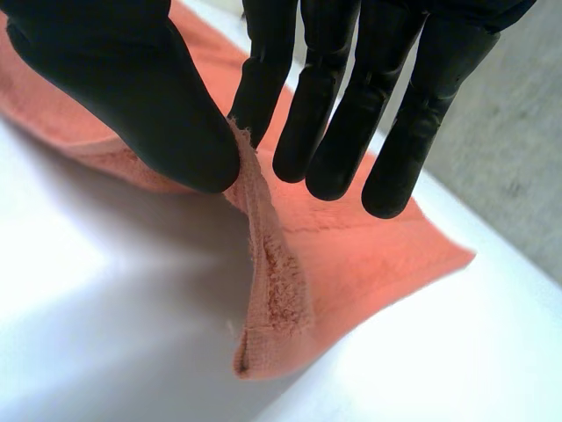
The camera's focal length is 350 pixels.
how far past the spot at pixel (551, 320) is the spot at pixel (459, 176), depth-wise
(Unit: centimetres) Reply in plain English.
Answer: My estimate is 19.4 centimetres.
How far off is the spot at pixel (540, 185) from the spot at pixel (510, 149), in centimetres? Reply in plain English.
Answer: It comes to 7.3 centimetres.
What is the distance between the camera and the spot at pixel (540, 185), in centimetres? Reply in plain English.
Answer: Its depth is about 55.4 centimetres.
